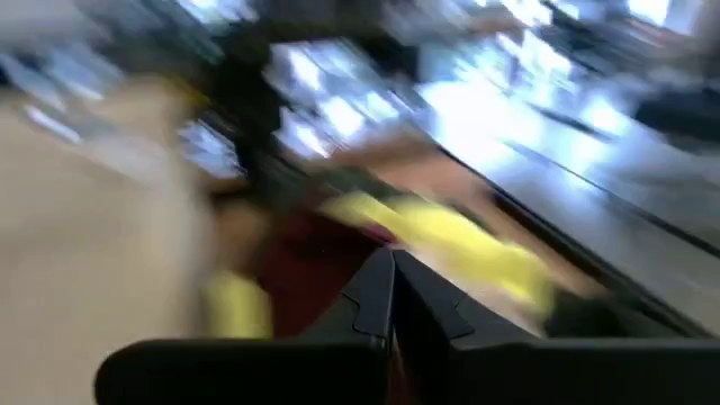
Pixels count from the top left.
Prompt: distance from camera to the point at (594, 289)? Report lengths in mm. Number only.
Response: 421

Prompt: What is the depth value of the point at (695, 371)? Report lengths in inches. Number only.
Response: 1.3

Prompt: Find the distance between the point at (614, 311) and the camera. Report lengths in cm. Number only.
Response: 38.8

